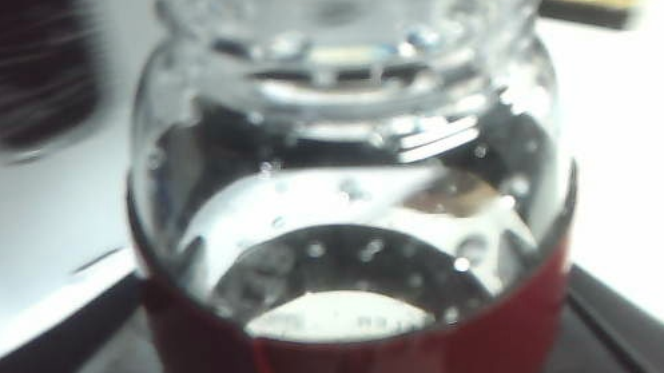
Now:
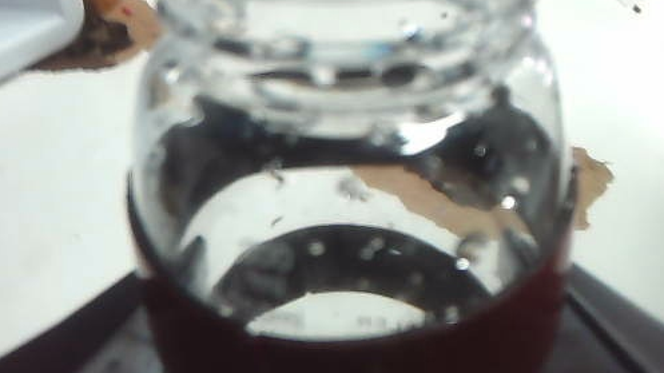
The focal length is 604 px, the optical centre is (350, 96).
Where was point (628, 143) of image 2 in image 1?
out of view
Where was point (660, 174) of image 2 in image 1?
out of view
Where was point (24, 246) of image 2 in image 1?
out of view
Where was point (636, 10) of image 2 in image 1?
out of view
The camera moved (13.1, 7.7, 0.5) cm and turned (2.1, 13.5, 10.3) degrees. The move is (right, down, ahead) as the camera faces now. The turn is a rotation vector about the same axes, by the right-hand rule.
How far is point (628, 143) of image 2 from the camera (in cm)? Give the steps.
In image 1: out of view, so can't triangulate
Depth by eye ≈ 27.4 cm
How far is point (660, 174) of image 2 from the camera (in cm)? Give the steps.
In image 1: out of view, so can't triangulate
Depth by eye ≈ 25.9 cm
